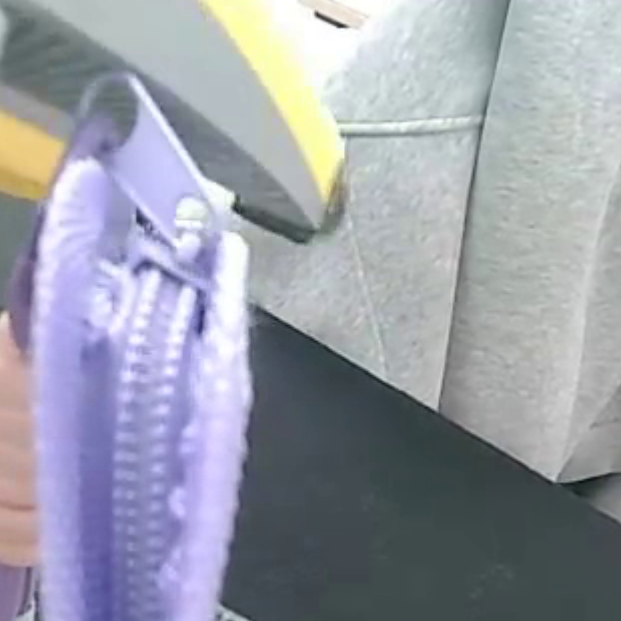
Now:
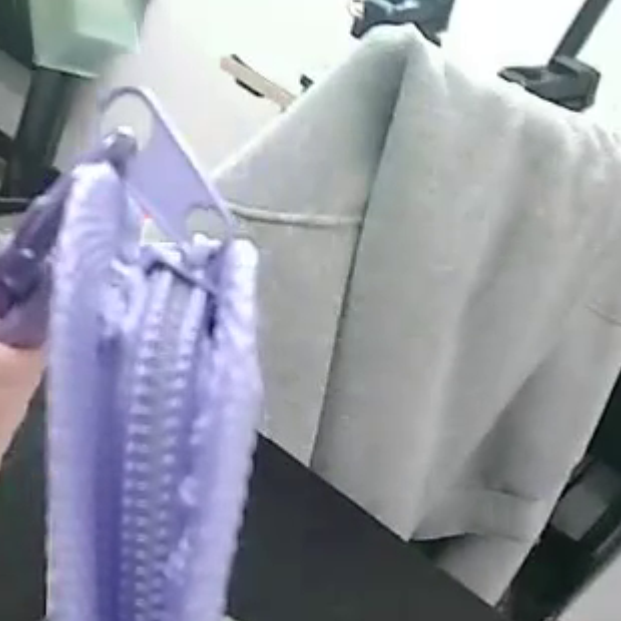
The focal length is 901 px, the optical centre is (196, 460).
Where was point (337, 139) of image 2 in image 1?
[445, 27]
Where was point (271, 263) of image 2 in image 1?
[379, 183]
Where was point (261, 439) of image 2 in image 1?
[380, 387]
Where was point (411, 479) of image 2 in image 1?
[556, 417]
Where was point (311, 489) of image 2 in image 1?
[443, 435]
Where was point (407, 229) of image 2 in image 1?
[537, 124]
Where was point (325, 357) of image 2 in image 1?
[448, 286]
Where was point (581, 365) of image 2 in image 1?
out of view
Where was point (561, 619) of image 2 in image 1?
out of view
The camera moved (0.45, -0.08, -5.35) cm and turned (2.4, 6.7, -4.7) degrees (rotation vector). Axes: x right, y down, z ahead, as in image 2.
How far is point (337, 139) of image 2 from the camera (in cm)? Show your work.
Same point in image 1: (445, 27)
Lens distortion: small
Without the rotation = (445, 27) rotated by (-2.4, -6.7, 4.7) degrees = (363, 100)
Disparity in y = 100 - 139 = -39 px
Pixels from centre = 100 - 460 = -360 px
Depth = (focal length * move down - pixels from centre * move ahead) / disparity = (901 * (-0.08) - (-360) * (-5.35)) / (-39) = (-72.08 - 1926) / (-39) = -1998.08 / (-39) = 51.2 cm
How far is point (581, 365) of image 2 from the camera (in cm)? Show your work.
Same point in image 1: out of view, so can't triangulate
Depth ~ 71.3 cm
